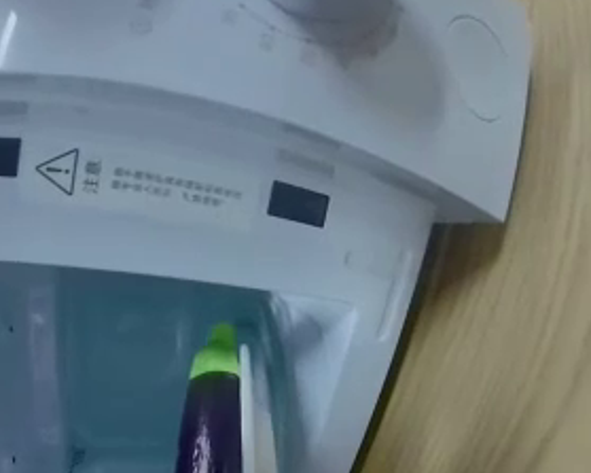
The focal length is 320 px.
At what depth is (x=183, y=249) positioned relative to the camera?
10.5 centimetres

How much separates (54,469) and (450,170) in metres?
0.410

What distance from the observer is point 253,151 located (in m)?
0.105

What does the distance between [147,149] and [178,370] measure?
0.313 m

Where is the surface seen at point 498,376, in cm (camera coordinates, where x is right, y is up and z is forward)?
(8.8, -5.2, 11.6)

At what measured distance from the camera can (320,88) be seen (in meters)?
0.085

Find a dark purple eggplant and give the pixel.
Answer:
(206,429)

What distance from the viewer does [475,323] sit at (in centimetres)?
13.4

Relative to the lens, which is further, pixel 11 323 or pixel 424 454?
pixel 11 323

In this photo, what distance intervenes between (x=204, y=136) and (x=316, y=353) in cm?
11.8

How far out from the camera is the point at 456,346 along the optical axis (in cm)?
13.9

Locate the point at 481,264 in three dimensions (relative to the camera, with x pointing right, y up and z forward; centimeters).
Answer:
(8.5, -0.8, 14.1)

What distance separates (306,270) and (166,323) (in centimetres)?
25.9

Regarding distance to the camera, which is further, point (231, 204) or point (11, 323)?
point (11, 323)

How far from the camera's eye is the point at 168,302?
323 mm

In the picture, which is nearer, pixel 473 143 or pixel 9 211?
pixel 9 211

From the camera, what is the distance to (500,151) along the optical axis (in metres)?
0.116

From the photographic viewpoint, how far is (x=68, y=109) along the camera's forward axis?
78mm
